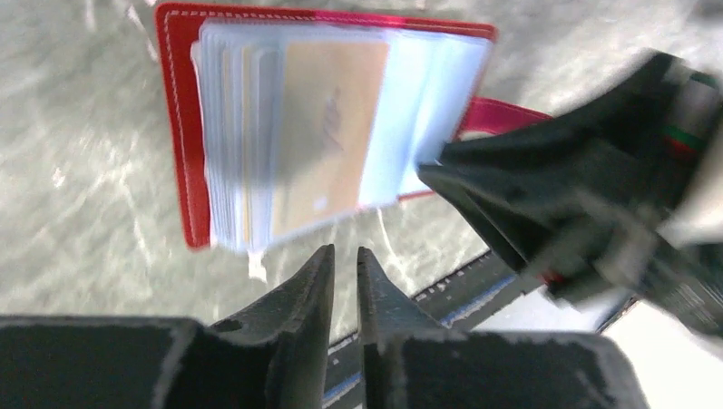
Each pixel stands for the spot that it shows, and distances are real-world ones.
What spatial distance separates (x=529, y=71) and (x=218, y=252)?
21.3cm

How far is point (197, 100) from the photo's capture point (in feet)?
0.479

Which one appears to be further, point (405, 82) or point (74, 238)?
point (405, 82)

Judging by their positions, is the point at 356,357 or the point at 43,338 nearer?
the point at 43,338

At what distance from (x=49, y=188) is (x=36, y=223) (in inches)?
0.65

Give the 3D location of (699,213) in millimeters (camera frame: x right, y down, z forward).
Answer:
(96, 3, 110)

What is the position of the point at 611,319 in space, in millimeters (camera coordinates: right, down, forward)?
(537, 247, 829)

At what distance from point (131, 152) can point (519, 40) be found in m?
0.209

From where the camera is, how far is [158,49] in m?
0.137

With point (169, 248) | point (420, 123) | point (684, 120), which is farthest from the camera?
point (420, 123)

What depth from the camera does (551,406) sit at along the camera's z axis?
0.098 ft

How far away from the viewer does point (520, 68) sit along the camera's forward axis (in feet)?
0.783

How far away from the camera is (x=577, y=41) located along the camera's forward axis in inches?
9.94

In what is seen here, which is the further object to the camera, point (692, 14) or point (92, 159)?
point (692, 14)

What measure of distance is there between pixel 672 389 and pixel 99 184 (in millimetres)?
1097

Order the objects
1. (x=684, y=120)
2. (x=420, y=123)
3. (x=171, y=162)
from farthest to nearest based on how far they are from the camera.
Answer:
(x=420, y=123), (x=171, y=162), (x=684, y=120)

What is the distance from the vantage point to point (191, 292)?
0.673ft

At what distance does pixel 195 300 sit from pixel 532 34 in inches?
9.55

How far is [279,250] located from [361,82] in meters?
0.105

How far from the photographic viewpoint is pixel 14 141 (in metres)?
0.130

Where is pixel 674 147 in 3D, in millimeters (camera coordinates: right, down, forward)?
(94, -17, 116)

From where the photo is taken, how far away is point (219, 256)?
20.1 cm

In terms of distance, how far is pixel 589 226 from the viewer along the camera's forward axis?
12.8 cm
